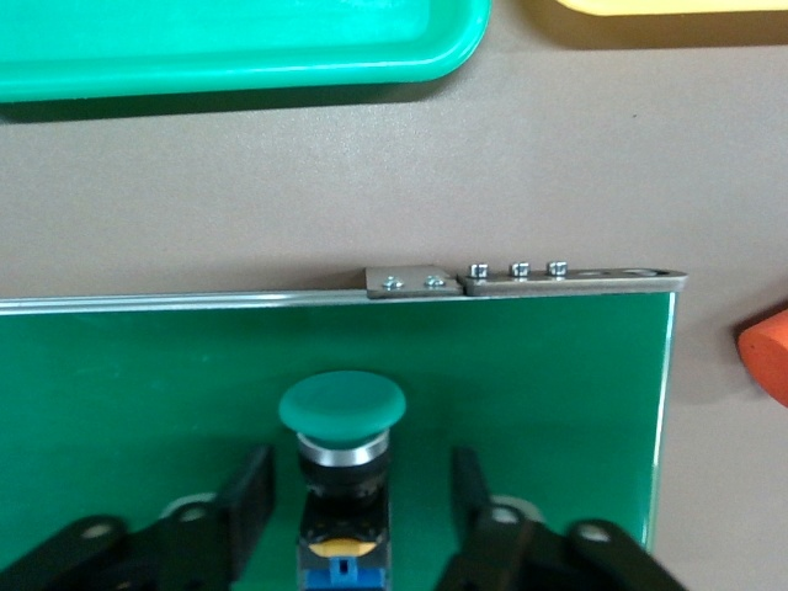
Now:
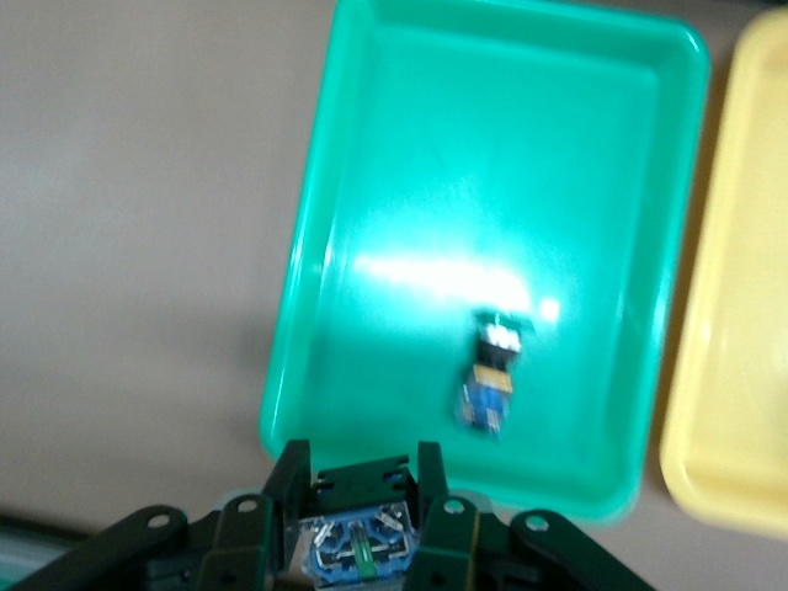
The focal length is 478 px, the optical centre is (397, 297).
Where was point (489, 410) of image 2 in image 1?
out of view
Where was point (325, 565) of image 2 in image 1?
moved
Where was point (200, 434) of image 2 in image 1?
out of view
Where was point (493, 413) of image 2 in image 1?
out of view
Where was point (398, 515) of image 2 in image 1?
moved
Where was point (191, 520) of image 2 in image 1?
on the gripper
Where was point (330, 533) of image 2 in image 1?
moved
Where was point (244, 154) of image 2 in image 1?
out of view
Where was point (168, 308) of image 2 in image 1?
out of view
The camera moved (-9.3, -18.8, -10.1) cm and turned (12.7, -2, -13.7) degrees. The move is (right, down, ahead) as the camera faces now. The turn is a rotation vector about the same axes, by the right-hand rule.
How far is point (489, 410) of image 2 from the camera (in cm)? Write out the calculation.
In image 1: out of view, so can't triangulate
Depth ≈ 30.0 cm
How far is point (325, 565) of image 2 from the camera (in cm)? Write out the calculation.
In image 1: it moved, so can't triangulate
Depth ≈ 13.6 cm
